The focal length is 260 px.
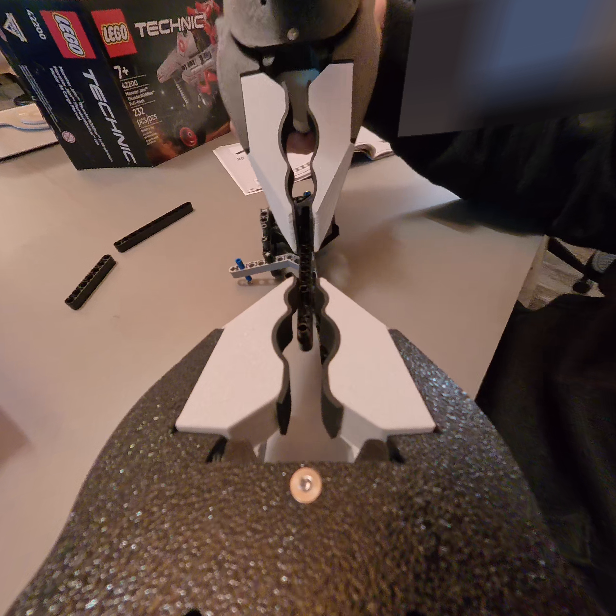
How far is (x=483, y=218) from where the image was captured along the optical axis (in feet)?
0.95

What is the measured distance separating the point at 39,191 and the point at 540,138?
0.51 meters

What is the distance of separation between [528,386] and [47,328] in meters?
0.36

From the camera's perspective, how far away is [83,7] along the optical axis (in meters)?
0.22

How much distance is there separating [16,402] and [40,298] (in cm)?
8.8

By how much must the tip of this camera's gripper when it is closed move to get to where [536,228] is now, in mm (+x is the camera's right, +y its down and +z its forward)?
(248, -71, 127)

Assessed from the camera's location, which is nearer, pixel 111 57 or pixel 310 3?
pixel 310 3

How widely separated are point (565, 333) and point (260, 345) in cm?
25.3

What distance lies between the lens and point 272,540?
43 mm

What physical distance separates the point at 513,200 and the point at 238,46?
10.71 inches

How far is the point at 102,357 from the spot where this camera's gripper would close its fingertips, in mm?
155

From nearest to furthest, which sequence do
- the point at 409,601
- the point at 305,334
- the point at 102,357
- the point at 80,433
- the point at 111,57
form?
the point at 409,601 → the point at 305,334 → the point at 80,433 → the point at 102,357 → the point at 111,57

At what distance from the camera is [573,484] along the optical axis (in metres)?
0.14

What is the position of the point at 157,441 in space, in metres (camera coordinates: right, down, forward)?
(-0.035, 0.031, 0.061)

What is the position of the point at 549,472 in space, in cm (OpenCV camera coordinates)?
(14.1, 9.6, 15.0)

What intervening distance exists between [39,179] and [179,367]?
40.2cm

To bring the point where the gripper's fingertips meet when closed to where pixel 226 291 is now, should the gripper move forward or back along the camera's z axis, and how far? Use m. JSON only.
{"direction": "forward", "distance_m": 0.067}

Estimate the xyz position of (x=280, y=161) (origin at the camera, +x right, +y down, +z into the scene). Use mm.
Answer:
(-16, -86, 153)

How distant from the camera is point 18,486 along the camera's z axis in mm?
137

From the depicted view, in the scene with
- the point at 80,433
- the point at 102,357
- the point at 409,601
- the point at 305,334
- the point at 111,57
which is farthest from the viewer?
the point at 111,57

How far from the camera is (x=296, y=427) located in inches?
6.26

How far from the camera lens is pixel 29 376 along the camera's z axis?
17.1 centimetres

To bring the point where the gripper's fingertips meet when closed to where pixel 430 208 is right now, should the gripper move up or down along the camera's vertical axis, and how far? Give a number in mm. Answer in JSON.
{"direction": "up", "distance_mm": 101}

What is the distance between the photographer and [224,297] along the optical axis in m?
0.22

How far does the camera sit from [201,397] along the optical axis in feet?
0.23

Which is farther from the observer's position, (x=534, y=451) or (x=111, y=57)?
(x=111, y=57)

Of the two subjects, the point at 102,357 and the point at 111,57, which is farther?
the point at 111,57
